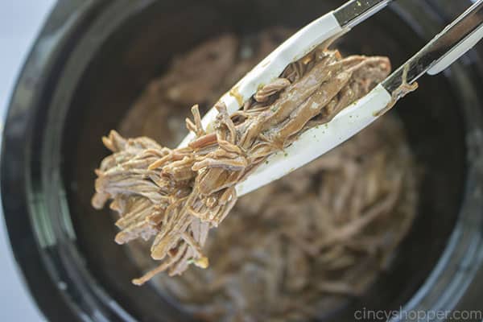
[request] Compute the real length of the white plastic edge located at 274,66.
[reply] About 3.3 inches.
